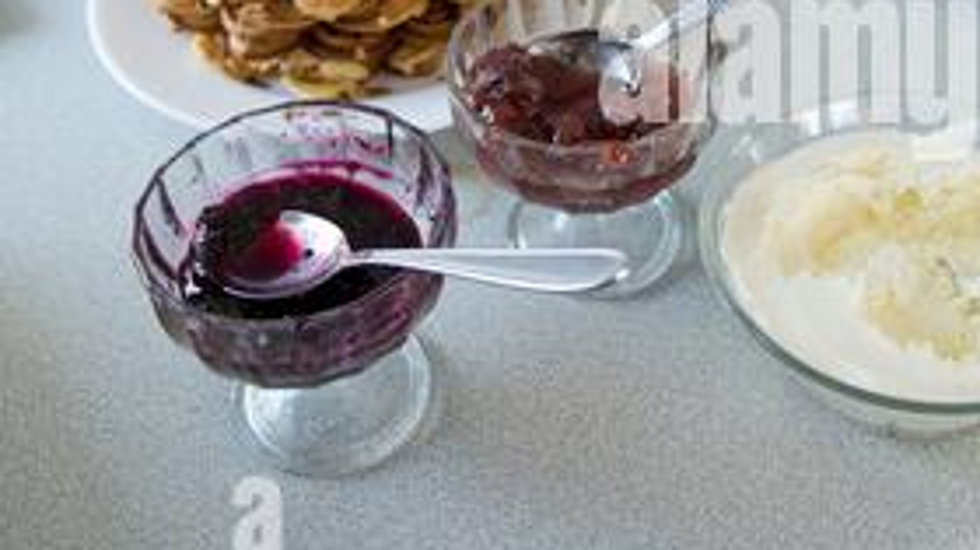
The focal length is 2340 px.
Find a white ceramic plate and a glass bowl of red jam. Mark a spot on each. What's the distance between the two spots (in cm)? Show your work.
White ceramic plate: pixel (222, 96), depth ≈ 100.6 cm
Glass bowl of red jam: pixel (327, 331), depth ≈ 83.9 cm
Difference in the image plane ≈ 11.5 cm
Depth difference = 100.6 − 83.9 = 16.7 cm
Distance = √(difference in the image plane² + depth difference²) = √(11.5² + 16.7²) = 20.3 cm
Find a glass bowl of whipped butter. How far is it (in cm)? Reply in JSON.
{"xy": [915, 260], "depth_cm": 92.6}
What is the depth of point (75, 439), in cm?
88.9
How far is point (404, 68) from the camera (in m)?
1.016
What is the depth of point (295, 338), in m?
0.835
